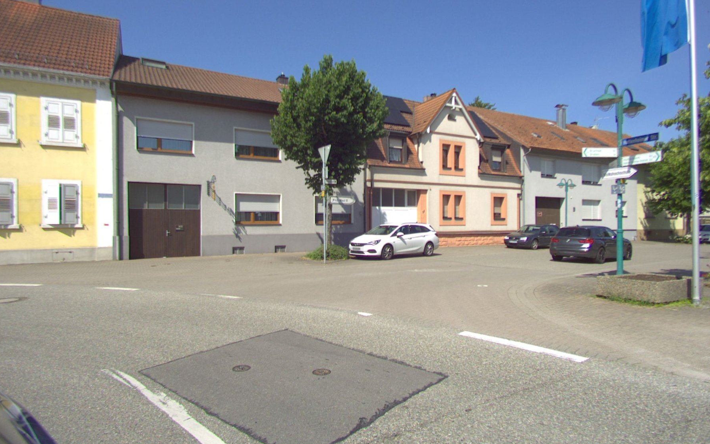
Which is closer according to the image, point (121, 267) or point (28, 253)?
point (121, 267)

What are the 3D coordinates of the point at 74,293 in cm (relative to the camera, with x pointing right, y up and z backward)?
(-616, -152, -849)

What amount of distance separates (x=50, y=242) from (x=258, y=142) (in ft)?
30.7

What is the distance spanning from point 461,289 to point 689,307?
363 centimetres

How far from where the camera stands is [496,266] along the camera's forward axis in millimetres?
14055

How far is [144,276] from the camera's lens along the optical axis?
11245 millimetres

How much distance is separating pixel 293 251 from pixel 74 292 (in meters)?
11.4

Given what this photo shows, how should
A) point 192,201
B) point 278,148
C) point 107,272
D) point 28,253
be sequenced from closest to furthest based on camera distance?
point 107,272 < point 28,253 < point 192,201 < point 278,148

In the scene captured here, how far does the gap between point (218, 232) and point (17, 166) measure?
7.67 metres

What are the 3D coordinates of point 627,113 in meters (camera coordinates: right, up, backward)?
(6.03, 2.34, -9.05)

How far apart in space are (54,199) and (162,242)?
418 cm

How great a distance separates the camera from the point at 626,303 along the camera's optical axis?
22.2ft

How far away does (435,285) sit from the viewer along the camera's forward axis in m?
8.90

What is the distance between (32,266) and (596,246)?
20315 millimetres

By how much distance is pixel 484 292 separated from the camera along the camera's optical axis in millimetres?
8031

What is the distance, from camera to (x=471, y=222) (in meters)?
25.5

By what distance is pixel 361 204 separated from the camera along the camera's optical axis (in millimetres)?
21557

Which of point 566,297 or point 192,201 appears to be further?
point 192,201

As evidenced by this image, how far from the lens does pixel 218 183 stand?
17797 millimetres

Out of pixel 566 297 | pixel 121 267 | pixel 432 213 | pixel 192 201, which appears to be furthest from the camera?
pixel 432 213

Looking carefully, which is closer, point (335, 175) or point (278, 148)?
point (335, 175)

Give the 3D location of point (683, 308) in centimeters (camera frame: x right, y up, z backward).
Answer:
(505, -130, -629)

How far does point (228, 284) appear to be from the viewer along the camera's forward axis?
9.71 meters
